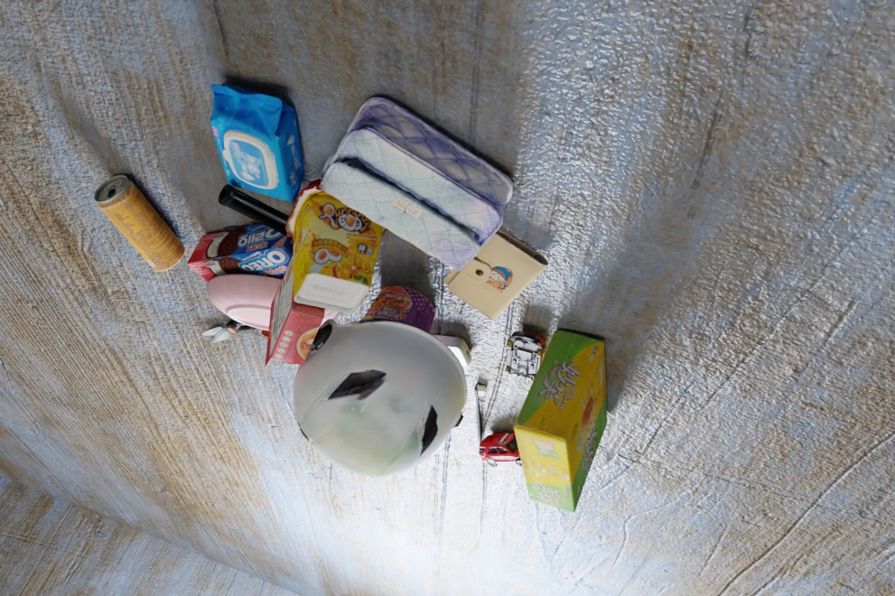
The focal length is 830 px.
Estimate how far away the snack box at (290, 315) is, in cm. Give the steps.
Edge pixels: (289, 267), (266, 364)
Physical size across the line of sight: about 12.7 cm
Apparent size = sqrt((289 - 266)^2 + (364 - 267)^2) = 100 px
Depth = focal length * physical size / apparent size = 830 * 12.7 / 100 = 105.4 cm
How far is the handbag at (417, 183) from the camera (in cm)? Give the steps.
Edge pixels: (343, 136), (499, 231)
Physical size across the line of sight: about 19.8 cm
Apparent size = sqrt((499 - 343)^2 + (231 - 136)^2) = 183 px
Depth = focal length * physical size / apparent size = 830 * 19.8 / 183 = 89.8 cm
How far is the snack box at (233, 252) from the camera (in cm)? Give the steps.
Edge pixels: (187, 260), (292, 255)
Physical size across the line of sight: about 14.4 cm
Apparent size = sqrt((292 - 187)^2 + (260 - 255)^2) = 105 px
Depth = focal length * physical size / apparent size = 830 * 14.4 / 105 = 113.8 cm
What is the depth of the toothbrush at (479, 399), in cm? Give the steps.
Edge pixels: (480, 379), (480, 440)
Physical size across the line of sight: about 9.9 cm
Apparent size = 440 - 379 = 61 px
Depth = focal length * physical size / apparent size = 830 * 9.9 / 61 = 134.7 cm
